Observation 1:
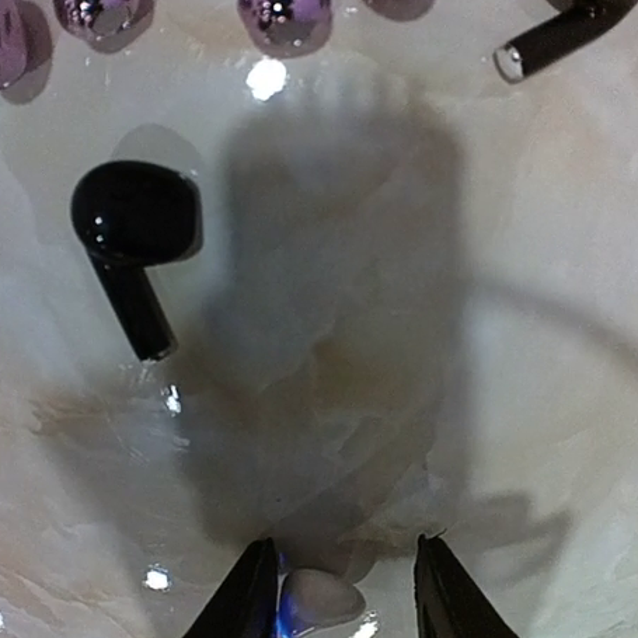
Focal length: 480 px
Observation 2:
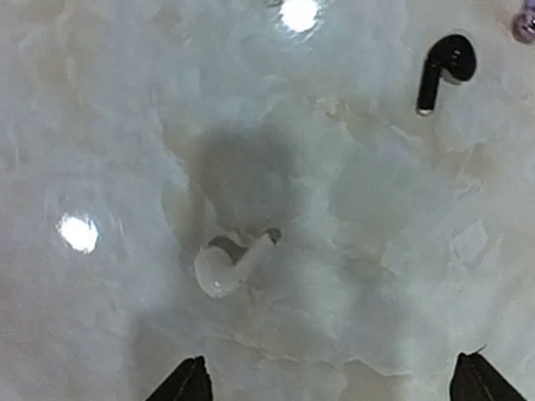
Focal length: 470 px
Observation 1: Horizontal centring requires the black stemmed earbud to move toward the right.
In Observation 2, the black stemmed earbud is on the right.
